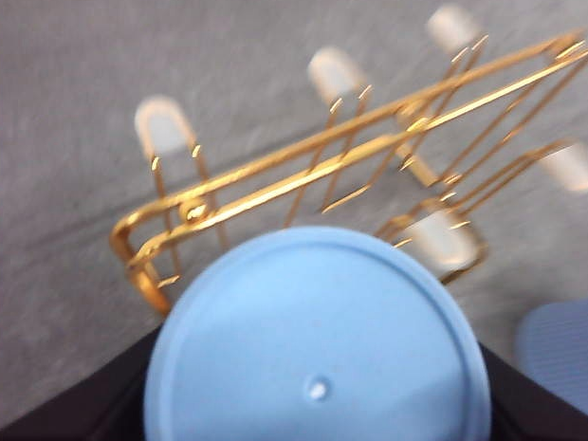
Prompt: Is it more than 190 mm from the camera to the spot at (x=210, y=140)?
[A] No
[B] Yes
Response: B

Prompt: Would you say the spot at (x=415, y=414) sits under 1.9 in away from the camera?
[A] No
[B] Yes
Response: A

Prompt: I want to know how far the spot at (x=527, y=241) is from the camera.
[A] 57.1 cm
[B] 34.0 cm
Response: B

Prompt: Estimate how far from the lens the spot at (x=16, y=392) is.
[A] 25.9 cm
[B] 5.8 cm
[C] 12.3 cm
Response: A

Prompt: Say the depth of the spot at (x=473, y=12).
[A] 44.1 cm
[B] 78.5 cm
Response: A

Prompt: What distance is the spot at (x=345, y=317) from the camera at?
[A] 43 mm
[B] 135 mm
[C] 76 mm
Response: C

